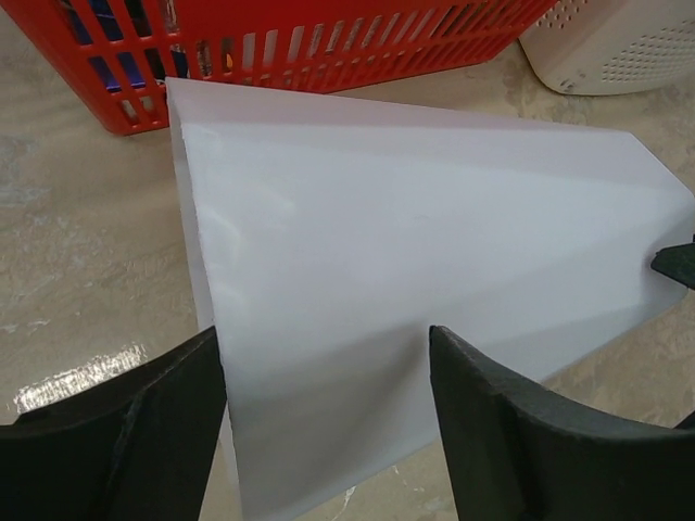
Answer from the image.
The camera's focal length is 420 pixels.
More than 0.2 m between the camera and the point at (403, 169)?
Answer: no
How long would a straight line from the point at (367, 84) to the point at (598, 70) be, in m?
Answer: 0.238 m
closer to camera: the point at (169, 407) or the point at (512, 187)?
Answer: the point at (169, 407)
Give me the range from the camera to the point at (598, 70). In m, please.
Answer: 0.422 m
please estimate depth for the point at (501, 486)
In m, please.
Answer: 0.079 m
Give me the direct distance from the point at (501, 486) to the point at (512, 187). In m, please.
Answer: 0.148 m
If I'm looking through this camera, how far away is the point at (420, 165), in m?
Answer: 0.176 m
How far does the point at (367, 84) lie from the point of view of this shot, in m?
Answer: 0.393 m
